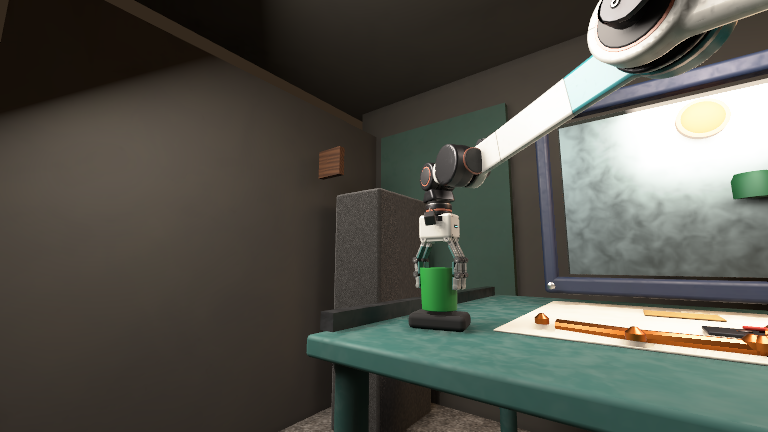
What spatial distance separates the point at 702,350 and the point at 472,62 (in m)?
2.031

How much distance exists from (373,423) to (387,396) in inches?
5.49

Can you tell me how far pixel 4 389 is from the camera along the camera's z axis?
1.037 metres

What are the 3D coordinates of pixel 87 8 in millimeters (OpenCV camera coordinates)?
(-1184, -829, 1286)

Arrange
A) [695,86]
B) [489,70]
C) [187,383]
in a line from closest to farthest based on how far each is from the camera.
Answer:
[695,86]
[187,383]
[489,70]

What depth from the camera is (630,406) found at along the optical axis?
13.69 inches

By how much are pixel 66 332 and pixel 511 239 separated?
6.829ft

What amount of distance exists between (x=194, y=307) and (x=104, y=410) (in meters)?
0.455

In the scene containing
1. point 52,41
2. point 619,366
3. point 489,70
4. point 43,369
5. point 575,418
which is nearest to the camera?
point 575,418

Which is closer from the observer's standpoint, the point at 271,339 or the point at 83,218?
the point at 83,218

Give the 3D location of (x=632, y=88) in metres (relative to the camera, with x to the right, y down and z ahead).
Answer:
(0.849, -0.436, 1.101)

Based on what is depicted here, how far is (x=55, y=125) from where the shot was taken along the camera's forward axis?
3.884ft

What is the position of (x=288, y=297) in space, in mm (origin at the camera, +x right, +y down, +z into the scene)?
(-569, 486, 1919)

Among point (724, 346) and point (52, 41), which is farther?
point (52, 41)

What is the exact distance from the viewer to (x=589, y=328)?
0.657 metres

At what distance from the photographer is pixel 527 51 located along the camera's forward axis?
2.028 m

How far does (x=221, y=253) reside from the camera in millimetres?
1626

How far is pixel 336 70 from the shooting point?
7.326ft

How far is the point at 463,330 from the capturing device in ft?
2.254

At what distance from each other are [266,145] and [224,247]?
2.090 feet

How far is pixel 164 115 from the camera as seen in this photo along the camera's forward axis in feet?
4.835

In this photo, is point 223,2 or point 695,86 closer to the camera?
point 695,86

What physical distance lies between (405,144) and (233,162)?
4.185ft
